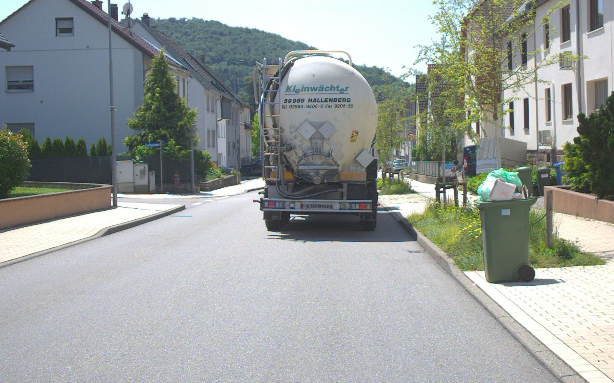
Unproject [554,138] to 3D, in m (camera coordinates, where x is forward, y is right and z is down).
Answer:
(42.11, 9.60, -1.89)

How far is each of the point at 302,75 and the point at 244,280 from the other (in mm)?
8667

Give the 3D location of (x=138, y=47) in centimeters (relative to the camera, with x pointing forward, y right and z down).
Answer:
(5689, -864, -725)

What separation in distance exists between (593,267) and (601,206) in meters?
9.73

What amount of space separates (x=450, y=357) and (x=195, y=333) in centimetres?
244

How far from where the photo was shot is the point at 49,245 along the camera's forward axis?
19.6 meters

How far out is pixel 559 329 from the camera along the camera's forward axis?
9.93m

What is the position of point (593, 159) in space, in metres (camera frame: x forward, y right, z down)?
(24.11, 6.35, -0.62)

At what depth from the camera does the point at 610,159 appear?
2383 cm

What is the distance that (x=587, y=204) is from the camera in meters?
25.5

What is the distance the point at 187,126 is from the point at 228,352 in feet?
143

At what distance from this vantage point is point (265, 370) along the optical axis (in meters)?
8.27

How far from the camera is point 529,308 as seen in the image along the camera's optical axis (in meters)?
11.2

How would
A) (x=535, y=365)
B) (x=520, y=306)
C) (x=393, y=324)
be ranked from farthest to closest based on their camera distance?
(x=520, y=306)
(x=393, y=324)
(x=535, y=365)

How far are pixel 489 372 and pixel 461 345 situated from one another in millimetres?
1131

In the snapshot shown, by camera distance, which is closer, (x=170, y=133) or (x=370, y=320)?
(x=370, y=320)

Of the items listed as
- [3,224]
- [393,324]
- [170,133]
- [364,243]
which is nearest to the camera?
[393,324]

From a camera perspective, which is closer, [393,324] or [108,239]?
[393,324]

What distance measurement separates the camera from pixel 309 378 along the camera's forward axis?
792 centimetres

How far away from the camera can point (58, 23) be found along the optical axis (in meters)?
57.0

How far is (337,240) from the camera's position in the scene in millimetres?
21967

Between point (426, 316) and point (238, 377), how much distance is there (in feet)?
11.3

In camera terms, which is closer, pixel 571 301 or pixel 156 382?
pixel 156 382
